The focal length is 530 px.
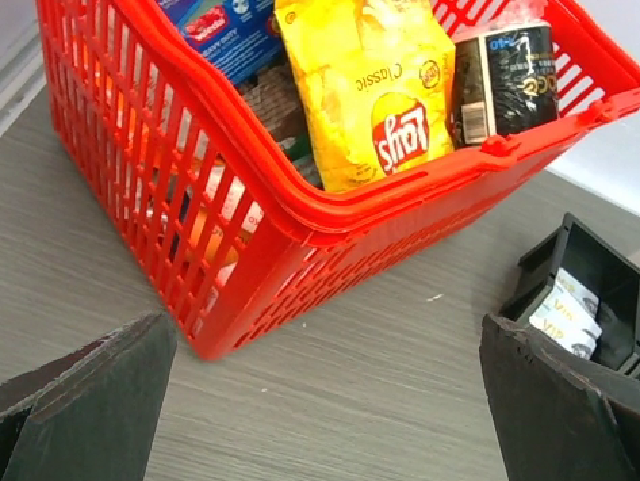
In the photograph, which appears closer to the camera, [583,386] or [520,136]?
[583,386]

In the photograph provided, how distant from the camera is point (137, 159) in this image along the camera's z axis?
325mm

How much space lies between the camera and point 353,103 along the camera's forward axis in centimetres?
40.4

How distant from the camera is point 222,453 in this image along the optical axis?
1.215ft

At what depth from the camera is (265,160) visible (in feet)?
0.680

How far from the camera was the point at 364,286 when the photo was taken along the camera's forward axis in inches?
20.25

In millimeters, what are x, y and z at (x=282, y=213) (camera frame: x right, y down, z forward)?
(-15, -11, 214)

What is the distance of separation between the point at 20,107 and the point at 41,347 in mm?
229

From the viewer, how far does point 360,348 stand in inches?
18.53

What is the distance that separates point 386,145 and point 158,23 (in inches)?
9.27

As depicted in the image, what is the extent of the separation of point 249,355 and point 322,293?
3.07 inches

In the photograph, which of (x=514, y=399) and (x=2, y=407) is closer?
(x=2, y=407)

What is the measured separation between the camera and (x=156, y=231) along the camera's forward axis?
35.3cm

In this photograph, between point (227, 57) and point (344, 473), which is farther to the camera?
point (344, 473)

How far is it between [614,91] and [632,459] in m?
0.501

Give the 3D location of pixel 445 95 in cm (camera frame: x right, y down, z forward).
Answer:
(11.7, -13.4, 49.4)

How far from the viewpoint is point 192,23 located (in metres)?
0.359

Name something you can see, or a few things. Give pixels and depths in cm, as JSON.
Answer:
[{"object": "red basket", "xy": [173, 168], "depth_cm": 30.0}]
